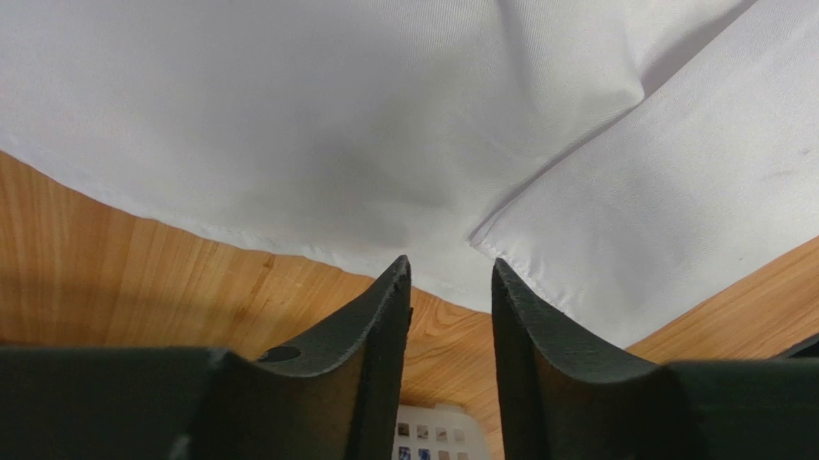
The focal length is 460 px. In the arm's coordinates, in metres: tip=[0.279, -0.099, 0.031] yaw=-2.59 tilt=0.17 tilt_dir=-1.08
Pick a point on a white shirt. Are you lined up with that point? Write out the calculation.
White shirt: at (313, 92)
Going straight down, the gripper lands at: (450, 219)
Gap right in the image ≈ -0.041 m
Gap up in the image ≈ 0.051 m
Image right, in the arm's axes = (cos(yaw), sin(yaw)) = (cos(-2.59), sin(-2.59)) = (-0.852, -0.524)
Image up, in the arm's axes = (-sin(yaw), cos(yaw)) = (0.524, -0.852)
Move = gap right × image right + gap up × image up = -0.041 × (-0.852, -0.524) + 0.051 × (0.524, -0.852) = (0.062, -0.022) m
Goal = tip + move = (0.279, -0.099) + (0.062, -0.022) = (0.341, -0.121) m
Length of the move = √(0.062² + (-0.022)²) = 0.066 m
Lined up (within 0.02 m)? 0.066 ≥ 0.02, so no
